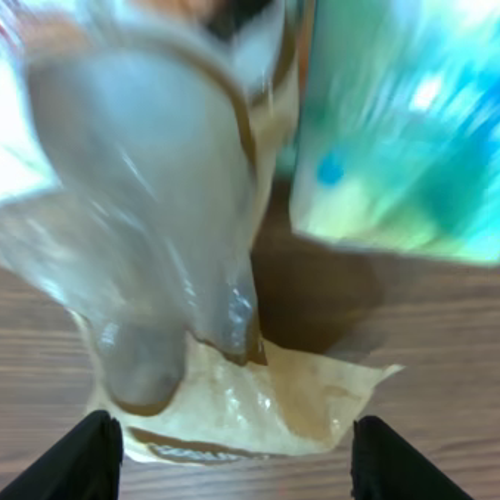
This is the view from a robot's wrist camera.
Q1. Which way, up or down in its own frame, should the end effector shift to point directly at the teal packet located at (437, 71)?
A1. Shift up.

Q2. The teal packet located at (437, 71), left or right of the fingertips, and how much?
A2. It comes to 4.1 centimeters right.

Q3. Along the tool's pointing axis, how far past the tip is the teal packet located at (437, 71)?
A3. Roughly 4.0 centimeters ahead of the tips.

